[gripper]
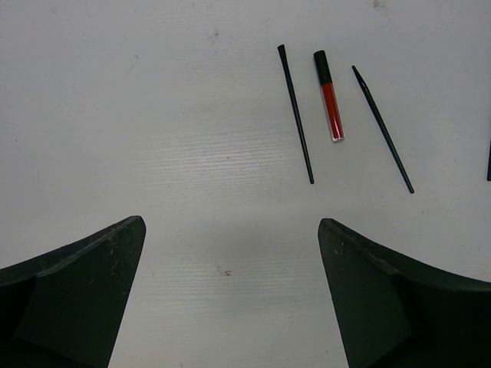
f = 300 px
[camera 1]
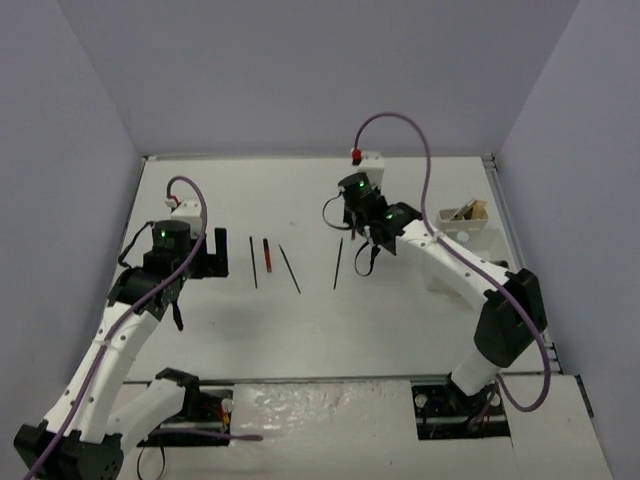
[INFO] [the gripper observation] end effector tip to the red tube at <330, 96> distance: 24.1 centimetres
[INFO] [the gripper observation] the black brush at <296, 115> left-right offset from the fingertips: right: 6.5 centimetres
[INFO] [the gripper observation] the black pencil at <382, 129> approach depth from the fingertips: 18.6 centimetres
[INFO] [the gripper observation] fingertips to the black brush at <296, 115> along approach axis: 19.7 centimetres
